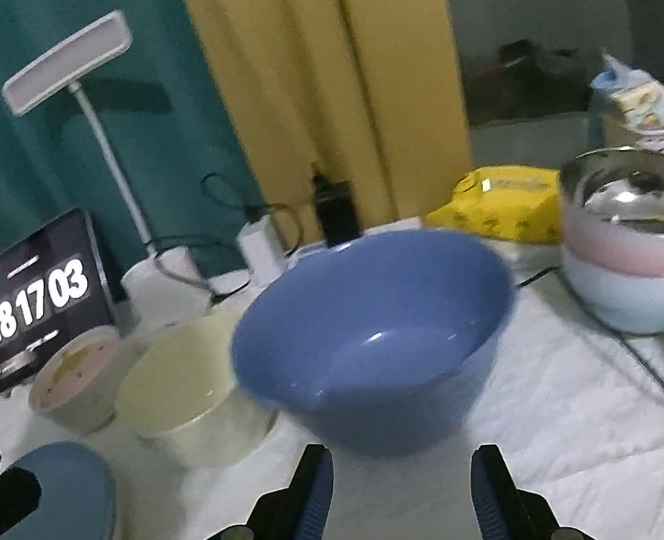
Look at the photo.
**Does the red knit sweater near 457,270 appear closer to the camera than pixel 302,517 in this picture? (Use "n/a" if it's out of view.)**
n/a

